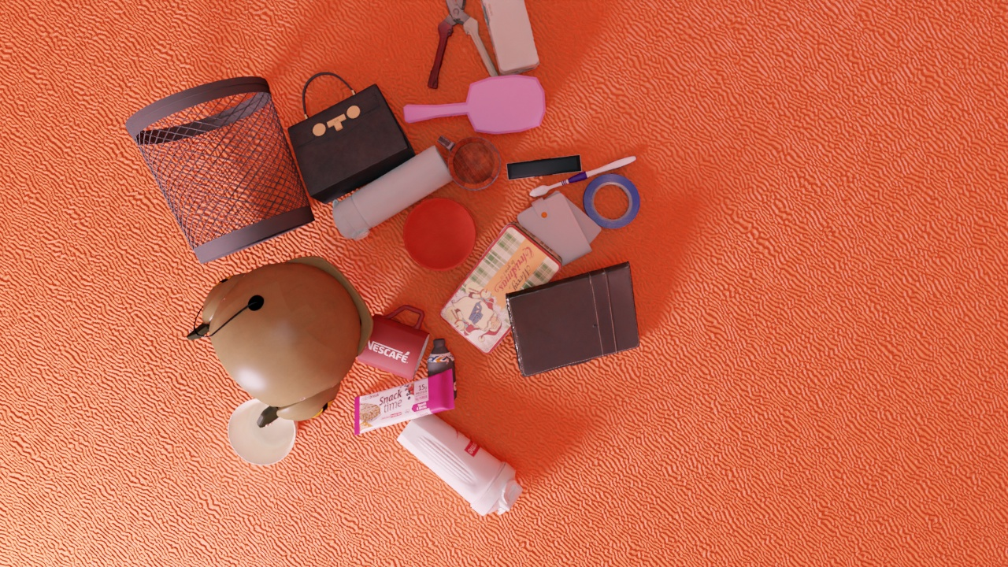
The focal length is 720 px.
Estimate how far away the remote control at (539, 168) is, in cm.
120.6
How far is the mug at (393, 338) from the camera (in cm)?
120.6
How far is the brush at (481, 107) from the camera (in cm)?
117.7
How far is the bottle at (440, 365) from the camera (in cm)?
122.4
